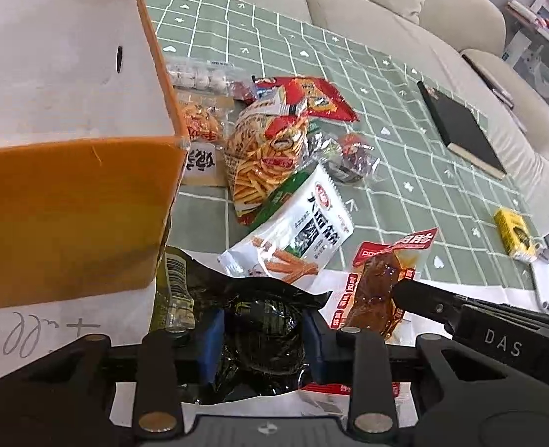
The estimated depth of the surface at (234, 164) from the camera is 10.4 inches.
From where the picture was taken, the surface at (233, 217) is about 10.8 inches away.
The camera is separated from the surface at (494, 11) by 46.6 inches.
